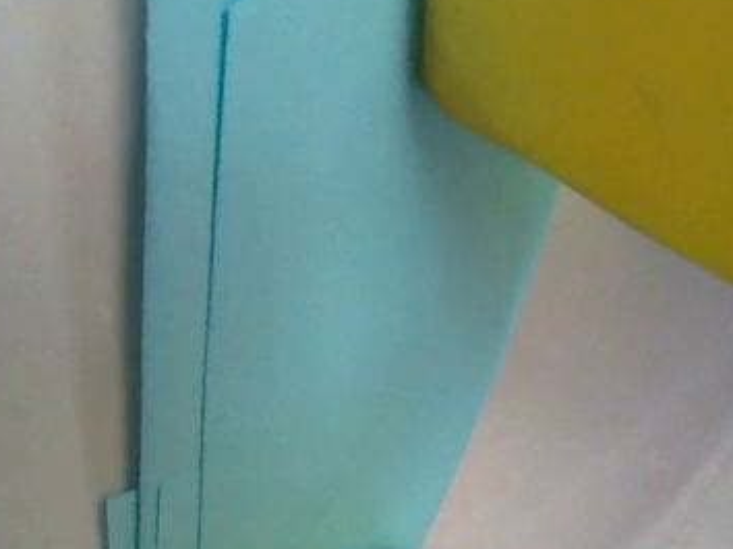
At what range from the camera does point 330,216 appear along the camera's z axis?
0.07m

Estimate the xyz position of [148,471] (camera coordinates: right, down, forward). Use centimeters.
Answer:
(-1.8, 1.6, 6.7)

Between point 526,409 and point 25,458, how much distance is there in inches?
2.52

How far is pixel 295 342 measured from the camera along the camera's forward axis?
0.246 ft

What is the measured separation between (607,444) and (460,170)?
60mm

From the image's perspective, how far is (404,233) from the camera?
80 mm

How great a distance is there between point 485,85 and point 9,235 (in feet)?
0.13

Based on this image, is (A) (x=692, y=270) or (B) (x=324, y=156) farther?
(A) (x=692, y=270)

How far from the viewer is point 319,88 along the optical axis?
0.07 m

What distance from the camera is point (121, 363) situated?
0.06m

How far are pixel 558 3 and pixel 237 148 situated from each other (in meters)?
0.03

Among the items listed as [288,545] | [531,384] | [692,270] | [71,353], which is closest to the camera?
[71,353]

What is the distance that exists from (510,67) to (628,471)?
0.285ft

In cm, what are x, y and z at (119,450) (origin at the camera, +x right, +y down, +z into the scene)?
(-2.0, 1.4, 6.5)

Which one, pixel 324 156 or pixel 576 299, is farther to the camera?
pixel 576 299

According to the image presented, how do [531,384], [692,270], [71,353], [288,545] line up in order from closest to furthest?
[71,353] → [288,545] → [531,384] → [692,270]

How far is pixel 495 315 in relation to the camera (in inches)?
3.71

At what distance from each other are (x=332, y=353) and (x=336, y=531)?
2.1 centimetres

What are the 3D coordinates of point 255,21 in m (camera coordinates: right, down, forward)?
(-0.008, -0.019, 0.063)

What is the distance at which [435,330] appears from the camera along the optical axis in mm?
88

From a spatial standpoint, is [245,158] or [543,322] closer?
[245,158]

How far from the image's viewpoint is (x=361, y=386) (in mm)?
82

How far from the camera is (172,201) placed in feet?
0.20
